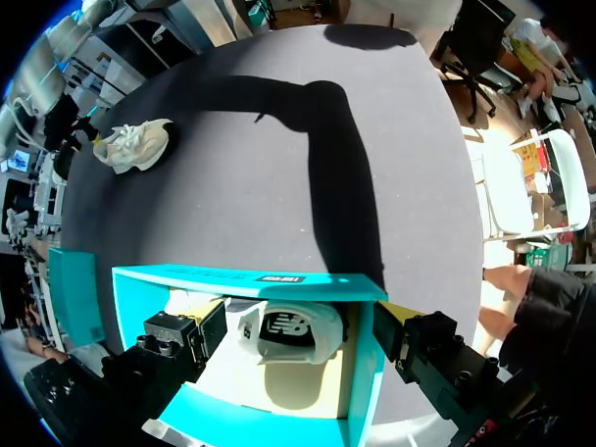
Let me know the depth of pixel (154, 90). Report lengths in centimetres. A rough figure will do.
approximately 46 cm

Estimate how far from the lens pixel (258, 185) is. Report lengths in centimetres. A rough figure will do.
approximately 34 cm

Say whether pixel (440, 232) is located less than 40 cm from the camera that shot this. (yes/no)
yes

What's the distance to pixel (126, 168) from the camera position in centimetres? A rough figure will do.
approximately 40 cm

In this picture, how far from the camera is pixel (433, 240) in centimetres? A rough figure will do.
approximately 28 cm

